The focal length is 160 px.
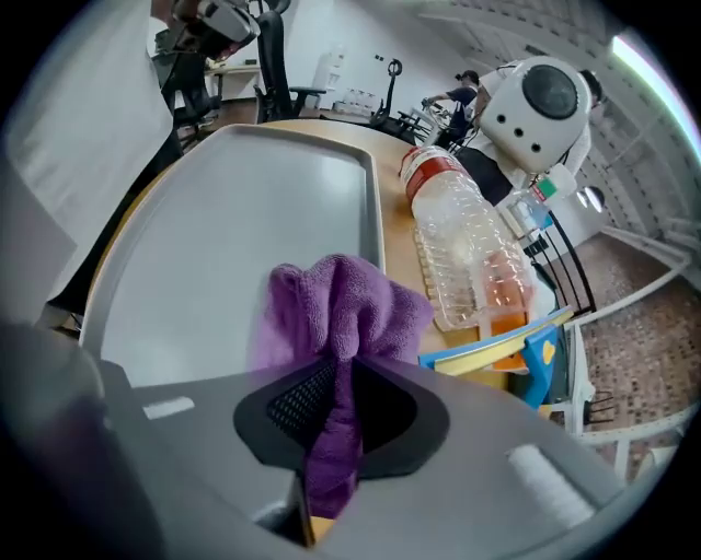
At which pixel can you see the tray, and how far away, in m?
(242,220), 0.154 m

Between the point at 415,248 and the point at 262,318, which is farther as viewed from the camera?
the point at 415,248

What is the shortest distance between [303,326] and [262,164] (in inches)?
9.25

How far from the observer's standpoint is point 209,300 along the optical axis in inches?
4.52

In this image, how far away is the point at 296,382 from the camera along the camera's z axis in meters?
0.068

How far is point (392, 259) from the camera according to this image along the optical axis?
0.670 ft

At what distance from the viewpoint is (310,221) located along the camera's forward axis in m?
0.178

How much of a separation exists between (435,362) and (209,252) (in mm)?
222

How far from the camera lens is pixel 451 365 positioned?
0.111 m

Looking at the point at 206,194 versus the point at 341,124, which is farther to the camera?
the point at 341,124

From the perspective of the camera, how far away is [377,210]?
7.55 inches

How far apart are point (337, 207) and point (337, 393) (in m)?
0.195

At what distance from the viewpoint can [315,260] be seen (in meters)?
0.159

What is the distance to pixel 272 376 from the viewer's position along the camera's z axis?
0.069m

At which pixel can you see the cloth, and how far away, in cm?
(341, 312), 11.3 cm

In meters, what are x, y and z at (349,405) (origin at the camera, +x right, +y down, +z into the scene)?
(0.000, 0.091, 0.098)

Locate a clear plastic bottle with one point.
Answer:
[466, 246]

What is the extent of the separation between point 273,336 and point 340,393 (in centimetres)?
6.9

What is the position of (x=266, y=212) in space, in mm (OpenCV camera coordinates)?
(-93, -70, 166)

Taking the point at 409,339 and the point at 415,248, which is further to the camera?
the point at 415,248
